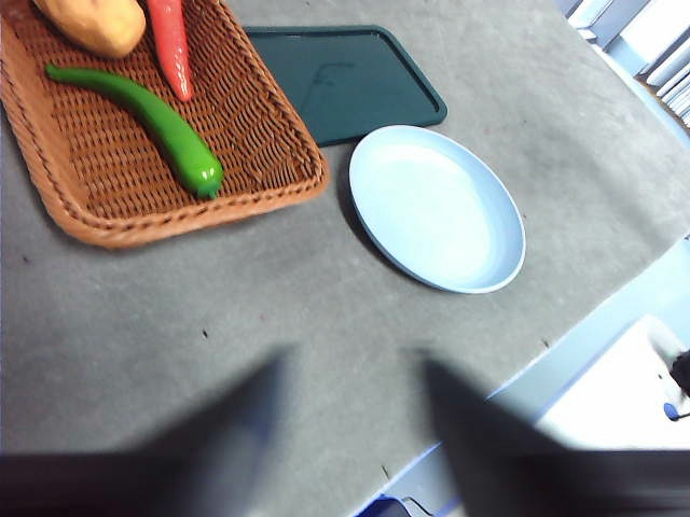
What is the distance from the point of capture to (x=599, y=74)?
0.857 meters

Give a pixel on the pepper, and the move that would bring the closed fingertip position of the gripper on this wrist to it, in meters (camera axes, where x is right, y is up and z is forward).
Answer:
(146, 114), offset (-0.157, 0.137, 0.241)

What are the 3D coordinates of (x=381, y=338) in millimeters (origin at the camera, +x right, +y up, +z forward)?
(23, -65, 397)

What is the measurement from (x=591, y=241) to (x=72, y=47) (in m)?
0.569

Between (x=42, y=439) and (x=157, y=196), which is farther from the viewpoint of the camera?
(x=157, y=196)

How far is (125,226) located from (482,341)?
30.6 centimetres

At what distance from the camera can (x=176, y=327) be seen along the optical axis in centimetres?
33.4

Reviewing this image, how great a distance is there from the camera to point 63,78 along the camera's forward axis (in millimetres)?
378

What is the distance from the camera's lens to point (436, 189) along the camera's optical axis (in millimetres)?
520

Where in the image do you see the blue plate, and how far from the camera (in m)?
(436,210), 0.502 m

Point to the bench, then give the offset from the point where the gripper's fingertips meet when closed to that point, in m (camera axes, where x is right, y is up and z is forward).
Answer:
(270,312), offset (-0.062, -0.014, 0.235)

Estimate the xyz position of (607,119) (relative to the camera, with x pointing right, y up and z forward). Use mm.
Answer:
(403, 223, 781)

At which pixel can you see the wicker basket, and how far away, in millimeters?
(65, 183), 296 millimeters

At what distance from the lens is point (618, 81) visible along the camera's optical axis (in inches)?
34.53

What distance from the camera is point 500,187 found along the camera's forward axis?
0.539 m

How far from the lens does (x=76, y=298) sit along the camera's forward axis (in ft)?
1.039

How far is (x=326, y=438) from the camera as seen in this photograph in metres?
0.337

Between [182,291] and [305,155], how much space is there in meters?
0.138

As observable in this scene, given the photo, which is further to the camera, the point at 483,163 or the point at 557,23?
the point at 557,23

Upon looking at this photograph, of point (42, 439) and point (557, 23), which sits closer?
point (42, 439)

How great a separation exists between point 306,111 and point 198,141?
157mm
